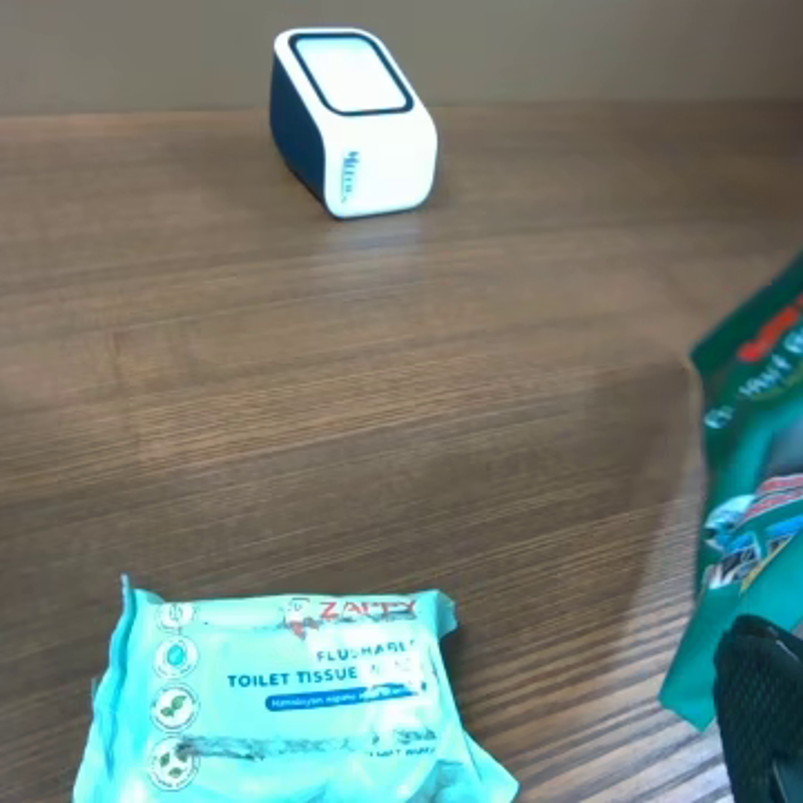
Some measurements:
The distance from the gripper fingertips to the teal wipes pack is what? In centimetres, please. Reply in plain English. 14 centimeters, roughly.
